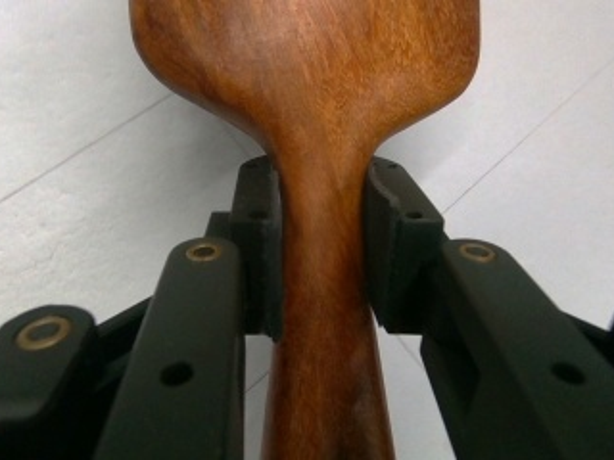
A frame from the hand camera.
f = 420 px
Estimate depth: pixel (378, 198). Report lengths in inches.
3.5 inches, roughly.
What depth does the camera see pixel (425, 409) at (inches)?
Around 5.4 inches.
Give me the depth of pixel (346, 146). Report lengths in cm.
Its depth is about 9.6 centimeters.
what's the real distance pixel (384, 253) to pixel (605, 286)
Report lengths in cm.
12.5 centimeters
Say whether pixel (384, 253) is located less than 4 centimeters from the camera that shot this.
Nope.
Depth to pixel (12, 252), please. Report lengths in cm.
I'd estimate 12.2 centimeters.
